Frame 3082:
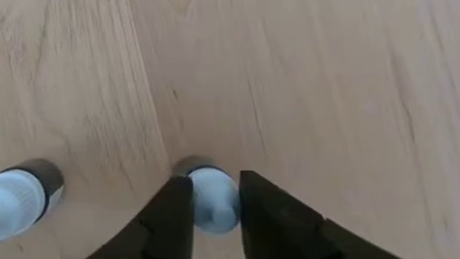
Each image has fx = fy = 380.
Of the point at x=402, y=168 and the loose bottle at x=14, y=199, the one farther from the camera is the point at x=402, y=168.
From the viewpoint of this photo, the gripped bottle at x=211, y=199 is 9.8 cm away.
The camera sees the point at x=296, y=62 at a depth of 14.0 cm.
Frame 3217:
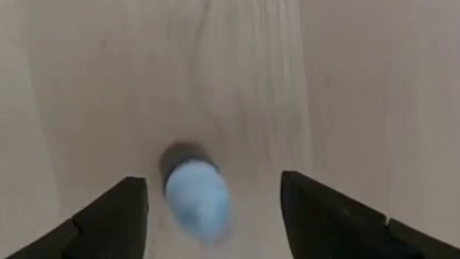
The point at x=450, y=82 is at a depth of 14.5 cm.
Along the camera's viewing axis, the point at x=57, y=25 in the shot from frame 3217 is 11.1 cm out.
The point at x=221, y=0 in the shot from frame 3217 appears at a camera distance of 12.1 cm.
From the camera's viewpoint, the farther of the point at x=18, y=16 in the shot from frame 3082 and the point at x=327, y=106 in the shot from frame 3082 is the point at x=327, y=106 in the shot from frame 3082.
